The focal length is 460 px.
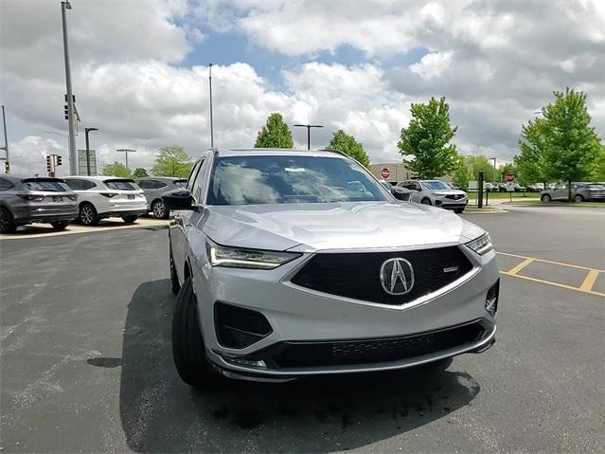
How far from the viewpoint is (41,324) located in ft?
15.2

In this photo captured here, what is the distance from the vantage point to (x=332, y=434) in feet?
8.42

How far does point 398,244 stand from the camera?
253 centimetres

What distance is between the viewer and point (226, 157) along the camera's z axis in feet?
13.7

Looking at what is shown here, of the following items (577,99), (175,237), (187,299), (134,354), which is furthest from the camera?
(577,99)

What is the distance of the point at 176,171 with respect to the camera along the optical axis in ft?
205

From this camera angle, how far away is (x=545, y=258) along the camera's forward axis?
875cm

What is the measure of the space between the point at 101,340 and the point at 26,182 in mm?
10550

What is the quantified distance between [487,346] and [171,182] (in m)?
17.7

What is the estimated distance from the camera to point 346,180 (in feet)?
13.8

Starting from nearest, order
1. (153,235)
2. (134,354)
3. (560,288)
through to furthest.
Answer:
1. (134,354)
2. (560,288)
3. (153,235)

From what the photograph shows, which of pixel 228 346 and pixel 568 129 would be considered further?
pixel 568 129

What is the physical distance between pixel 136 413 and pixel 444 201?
2158 cm

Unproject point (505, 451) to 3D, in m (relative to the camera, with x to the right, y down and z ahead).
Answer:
(1.07, 1.19, 2.42)

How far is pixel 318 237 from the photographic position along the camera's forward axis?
8.32 feet

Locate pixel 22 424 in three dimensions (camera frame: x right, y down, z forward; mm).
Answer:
(-1664, 1169, 2720)

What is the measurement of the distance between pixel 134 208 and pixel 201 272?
46.3 ft

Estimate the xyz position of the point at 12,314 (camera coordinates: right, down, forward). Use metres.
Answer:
(-3.16, 0.95, 5.00)

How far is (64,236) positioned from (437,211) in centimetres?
1181

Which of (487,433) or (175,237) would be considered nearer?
(487,433)

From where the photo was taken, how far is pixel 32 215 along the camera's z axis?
12515 mm

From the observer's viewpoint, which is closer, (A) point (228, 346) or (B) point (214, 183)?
(A) point (228, 346)

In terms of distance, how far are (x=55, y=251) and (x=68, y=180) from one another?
7186 millimetres
